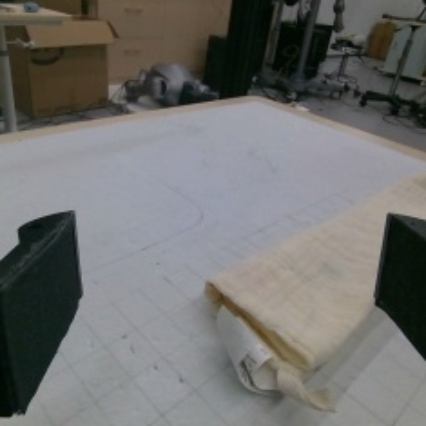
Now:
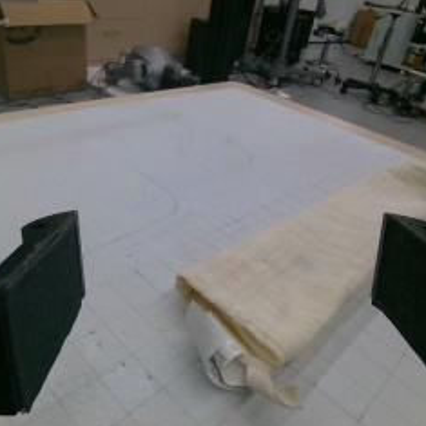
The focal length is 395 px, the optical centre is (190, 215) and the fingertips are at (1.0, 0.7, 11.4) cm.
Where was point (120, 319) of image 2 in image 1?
[151, 325]
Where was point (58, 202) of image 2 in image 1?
[87, 212]
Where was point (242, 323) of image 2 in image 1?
[271, 328]
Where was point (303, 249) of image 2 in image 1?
[329, 257]
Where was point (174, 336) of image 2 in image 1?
[205, 341]
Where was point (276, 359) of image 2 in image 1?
[306, 364]
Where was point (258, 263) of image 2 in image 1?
[285, 270]
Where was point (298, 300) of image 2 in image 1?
[326, 306]
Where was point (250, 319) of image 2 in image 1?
[279, 324]
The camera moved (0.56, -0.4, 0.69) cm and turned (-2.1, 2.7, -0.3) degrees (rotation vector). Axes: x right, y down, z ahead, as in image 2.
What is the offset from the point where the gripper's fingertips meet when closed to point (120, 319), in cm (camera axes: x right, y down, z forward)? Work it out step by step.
Match in image 1: (151, 325)
Lens distortion: small
With the camera's turn undone = (151, 325) rotated by (2.1, -2.7, 0.3) degrees = (132, 310)
Parallax in x = 132 − 120 = 12 px
Pixels from centre = 132 − 190 = -58 px
Depth = (focal length × move right − pixels from centre × move ahead) / parallax = (395 × 0.56 − (-58) × 0.69) / 12 = (221.2 − (-40.02)) / 12 = 261.22 / 12 = 21.8 cm
Right of the camera = (x − centre x) × depth / focal length = (120 − 190) × 21.8 / 395 = -3.9 cm
Down from the camera = (y − centre y) × depth / focal length = (319 − 215) × 21.8 / 395 = 5.7 cm
Offset = (right, down, depth) − fingertips = (-3.9, 5.7, 21.8) − (1.0, 0.7, 11.4) = (-4.9, 5.0, 10.4) cm
If I closed now, would that point be between the fingertips? no
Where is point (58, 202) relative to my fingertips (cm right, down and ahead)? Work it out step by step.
Match in image 1: (87, 212)
Lens distortion: small, but the shift is too small to rely on once the turn is undone
Depth by eye ≈ 30.1 cm
Right of the camera = (x − centre x) × depth / focal length = (58 − 190) × 30.1 / 395 = -10.1 cm
Down from the camera = (y − centre y) × depth / focal length = (202 − 215) × 30.1 / 395 = -1.0 cm
Offset = (right, down, depth) − fingertips = (-10.1, -1.0, 30.1) − (1.0, 0.7, 11.4) = (-11.1, -1.7, 18.7) cm
If I closed now, would that point be between the fingertips? no
